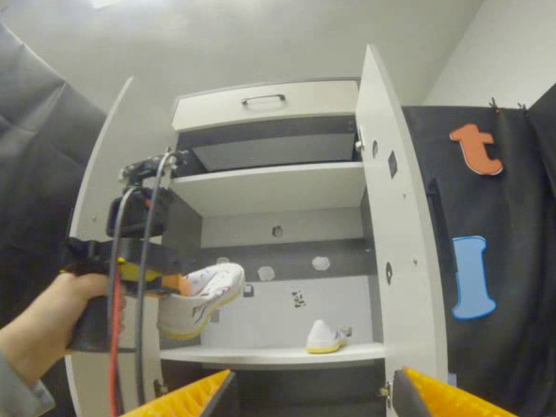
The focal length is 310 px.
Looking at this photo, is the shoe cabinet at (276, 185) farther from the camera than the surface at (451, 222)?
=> no
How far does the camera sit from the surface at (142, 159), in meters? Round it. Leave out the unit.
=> 0.57
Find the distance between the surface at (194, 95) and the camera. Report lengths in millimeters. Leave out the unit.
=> 810
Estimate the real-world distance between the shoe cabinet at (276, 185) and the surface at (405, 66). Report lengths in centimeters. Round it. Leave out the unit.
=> 187
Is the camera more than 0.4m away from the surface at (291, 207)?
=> yes
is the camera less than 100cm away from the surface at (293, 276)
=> yes
